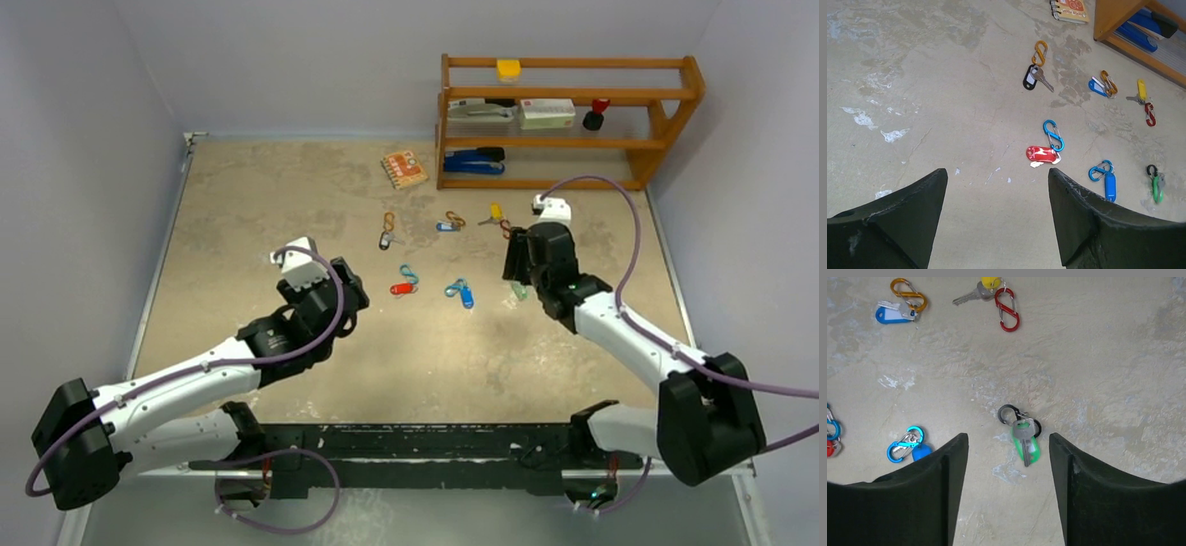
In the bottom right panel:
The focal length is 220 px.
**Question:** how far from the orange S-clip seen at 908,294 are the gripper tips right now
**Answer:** Distance is 0.222 meters.

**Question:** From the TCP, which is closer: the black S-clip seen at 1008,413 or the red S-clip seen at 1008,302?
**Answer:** closer: the black S-clip

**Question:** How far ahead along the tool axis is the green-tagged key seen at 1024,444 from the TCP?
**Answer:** 0.044 meters ahead.

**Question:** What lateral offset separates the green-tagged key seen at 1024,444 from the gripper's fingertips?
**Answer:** Looks like 0.018 meters to the right.

